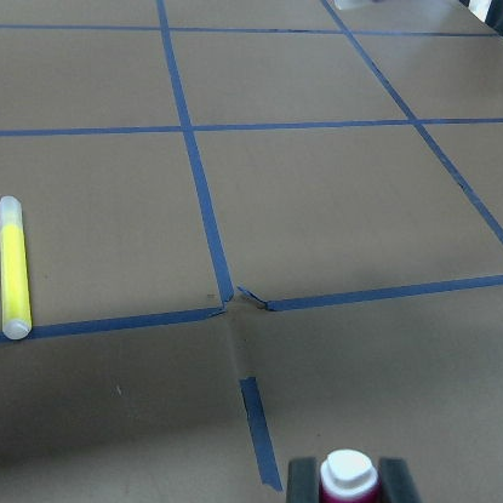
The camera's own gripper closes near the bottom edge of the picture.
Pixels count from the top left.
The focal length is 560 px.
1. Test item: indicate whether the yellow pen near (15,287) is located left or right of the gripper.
left
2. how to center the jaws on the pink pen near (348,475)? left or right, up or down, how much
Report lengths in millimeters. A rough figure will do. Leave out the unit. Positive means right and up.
(-2, +16)
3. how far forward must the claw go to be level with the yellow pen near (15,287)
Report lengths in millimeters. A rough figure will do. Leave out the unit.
207
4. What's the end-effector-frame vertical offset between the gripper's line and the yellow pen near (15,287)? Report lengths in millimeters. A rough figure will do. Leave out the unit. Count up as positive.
+41
